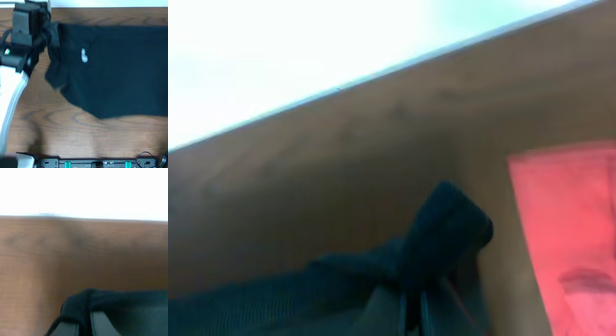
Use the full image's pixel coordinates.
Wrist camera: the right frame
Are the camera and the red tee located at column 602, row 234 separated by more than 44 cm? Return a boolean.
False
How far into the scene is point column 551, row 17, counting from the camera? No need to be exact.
From the viewpoint of this photo, point column 551, row 17 is 43 cm away.
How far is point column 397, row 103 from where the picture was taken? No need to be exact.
The camera sees point column 397, row 103 at a depth of 46 cm.
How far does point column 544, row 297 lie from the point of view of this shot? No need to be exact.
From the lens, point column 544, row 297 is about 32 cm away.
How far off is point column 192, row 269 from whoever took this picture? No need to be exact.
The distance from the camera to point column 192, row 269 is 46 cm.
